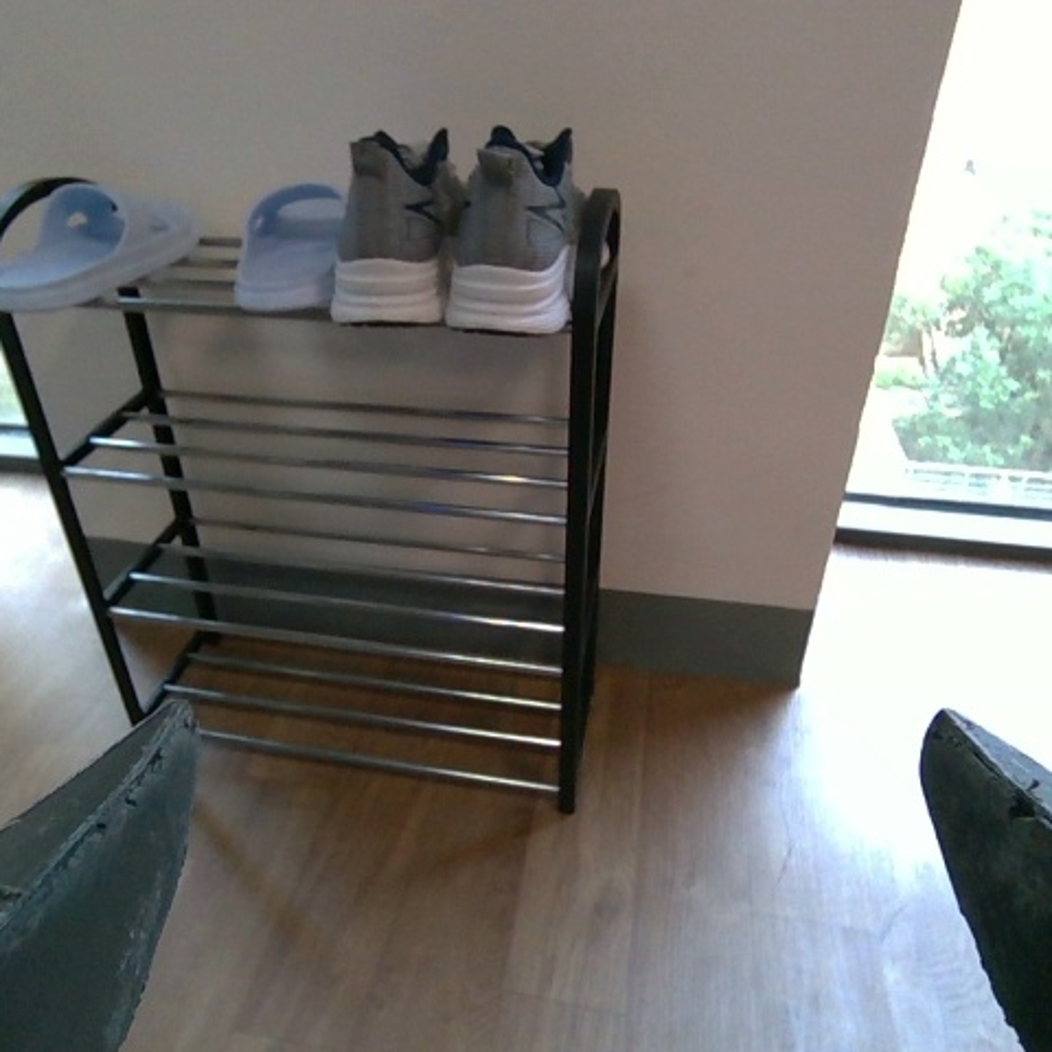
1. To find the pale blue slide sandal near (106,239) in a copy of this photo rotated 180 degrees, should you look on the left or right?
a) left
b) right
b
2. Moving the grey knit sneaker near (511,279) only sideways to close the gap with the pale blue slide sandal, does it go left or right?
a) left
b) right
a
